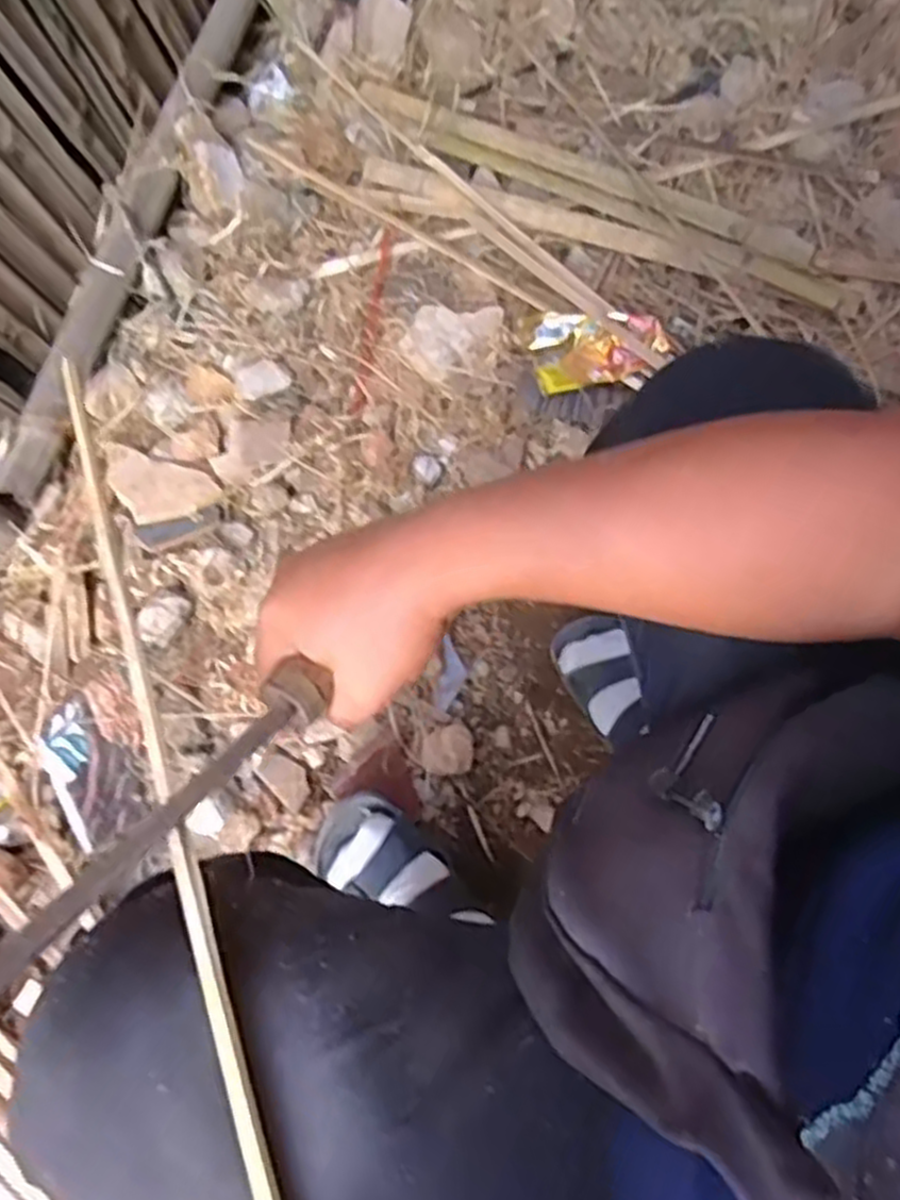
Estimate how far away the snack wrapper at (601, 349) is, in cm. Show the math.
Endpoints: (534, 369), (671, 342)
Real size ≈ 14.9 cm
Size in the image = √((671 − 534)² + (369 − 342)²) = 140 px
Focal length ≈ 820 px
Distance = focal length × real size ÷ size in the image = 820 × 14.9 ÷ 140 = 87.3 cm
